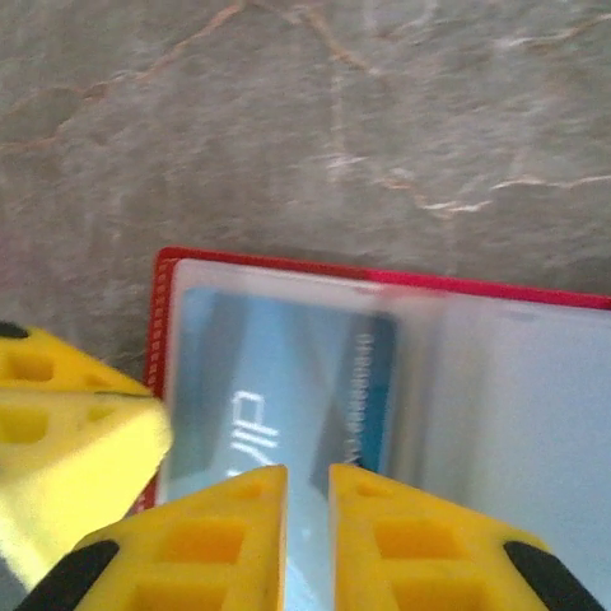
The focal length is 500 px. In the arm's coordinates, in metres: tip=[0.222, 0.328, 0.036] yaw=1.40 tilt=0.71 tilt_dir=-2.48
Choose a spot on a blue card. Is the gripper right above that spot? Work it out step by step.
Blue card: pixel (284, 382)
Going straight down, the gripper lands at: (339, 471)
Error right in the picture ≈ -0.014 m
Error up in the picture ≈ 0.017 m
Picture right, in the arm's axes = (cos(yaw), sin(yaw)) = (cos(1.40), sin(1.40)) = (0.170, 0.985)
Picture up, in the arm's axes = (-sin(yaw), cos(yaw)) = (-0.985, 0.170)
Move = error right × picture right + error up × picture up = -0.014 × (0.170, 0.985) + 0.017 × (-0.985, 0.170) = (-0.019, -0.011) m
New position = tip + move = (0.222, 0.328) + (-0.019, -0.011) = (0.203, 0.317) m
Distance to move = √((-0.019)² + (-0.011)²) = 0.022 m
Lined up (within 0.02 m)? 0.022 ≥ 0.02, so no
